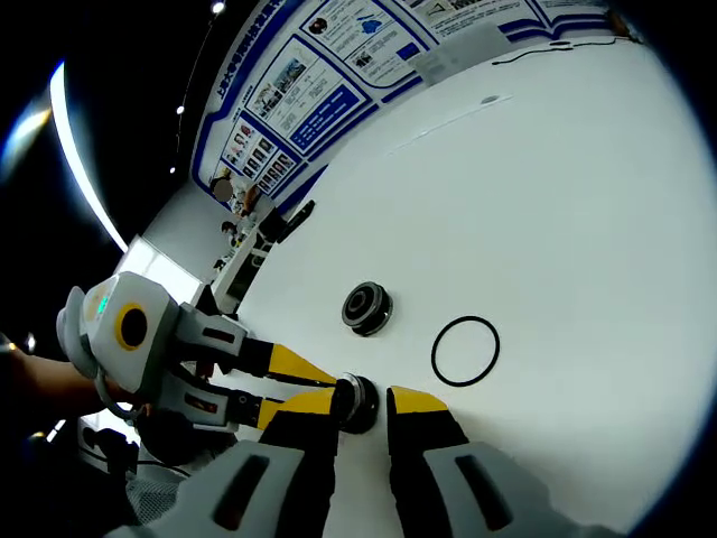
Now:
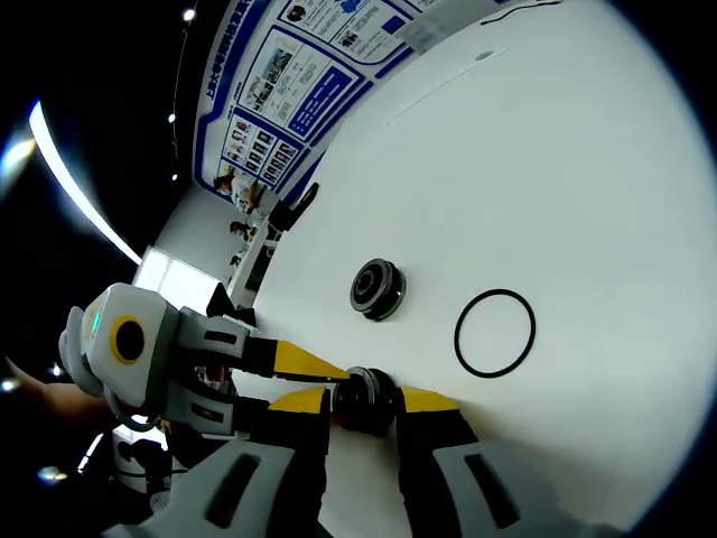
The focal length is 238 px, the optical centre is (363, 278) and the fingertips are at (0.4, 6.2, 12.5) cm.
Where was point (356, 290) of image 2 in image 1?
[348, 308]
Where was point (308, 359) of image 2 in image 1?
[301, 363]
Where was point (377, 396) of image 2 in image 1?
[362, 401]
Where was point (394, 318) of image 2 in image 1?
[380, 335]
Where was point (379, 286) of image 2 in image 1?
[369, 306]
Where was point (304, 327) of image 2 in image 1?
[290, 335]
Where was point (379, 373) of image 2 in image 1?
[365, 381]
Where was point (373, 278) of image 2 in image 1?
[365, 298]
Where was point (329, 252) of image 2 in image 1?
[322, 270]
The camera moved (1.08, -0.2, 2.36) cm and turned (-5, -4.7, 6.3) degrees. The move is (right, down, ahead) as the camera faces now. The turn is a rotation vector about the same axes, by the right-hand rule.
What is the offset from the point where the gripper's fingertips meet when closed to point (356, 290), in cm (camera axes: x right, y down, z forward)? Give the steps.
Same point in image 1: (348, 308)
Lens distortion: small
Corrected for the turn = (348, 308) rotated by (5, 4.7, -6.3) degrees = (370, 287)
Parallax in x = 370 - 356 = 14 px
Pixels from centre = 370 - 363 = 7 px
Depth = (focal length * move right - pixels from centre * move ahead) / parallax = (238 * 1.08 - 7 * 2.36) / 14 = (257.04 - 16.52) / 14 = 240.52 / 14 = 17.2 cm
Right of the camera = (x - centre x) * depth / focal length = (356 - 363) * 17.2 / 238 = -0.5 cm
Down from the camera = (y - centre y) * depth / focal length = (290 - 278) * 17.2 / 238 = 0.9 cm
Offset = (right, down, depth) - fingertips = (-0.5, 0.9, 17.2) - (0.4, 6.2, 12.5) = (-0.9, -5.3, 4.7) cm
If I closed now, would that point be between the fingertips? no
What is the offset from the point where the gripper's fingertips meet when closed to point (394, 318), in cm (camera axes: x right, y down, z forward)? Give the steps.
Same point in image 1: (380, 335)
Lens distortion: small
Corrected for the turn = (380, 335) rotated by (5, 4.7, -6.3) degrees = (404, 311)
Parallax in x = 404 - 394 = 10 px
Pixels from centre = 404 - 363 = 41 px
Depth = (focal length * move right - pixels from centre * move ahead) / parallax = (238 * 1.08 - 41 * 2.36) / 10 = (257.04 - 96.76) / 10 = 160.28 / 10 = 16.0 cm
Right of the camera ~ 2.2 cm
Down from the camera ~ 2.8 cm
Offset = (right, down, depth) - fingertips = (2.2, 2.8, 16.0) - (0.4, 6.2, 12.5) = (1.8, -3.4, 3.5) cm
If I closed now, would that point be between the fingertips? no
